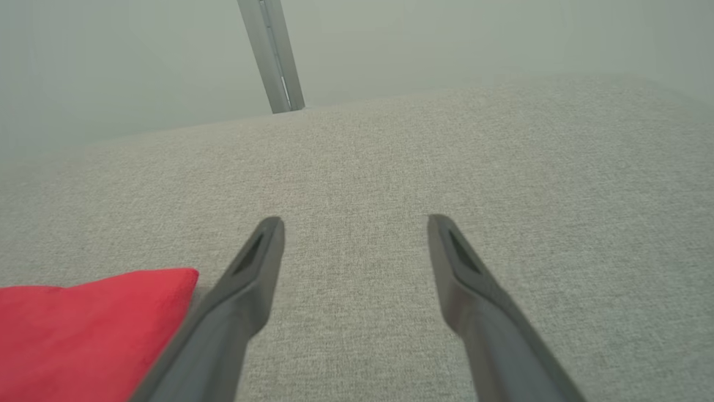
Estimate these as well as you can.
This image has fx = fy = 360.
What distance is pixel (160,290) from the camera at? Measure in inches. Its depth is about 7.6 inches.
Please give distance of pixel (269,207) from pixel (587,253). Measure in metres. approx 0.206 metres
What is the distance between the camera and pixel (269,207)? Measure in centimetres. The camera is 26.8 centimetres from pixel (269,207).
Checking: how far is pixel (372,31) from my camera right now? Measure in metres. It's 0.673 metres away.
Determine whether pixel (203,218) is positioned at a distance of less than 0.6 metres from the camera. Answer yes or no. yes
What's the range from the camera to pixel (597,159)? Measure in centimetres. It's about 27.1 centimetres away.
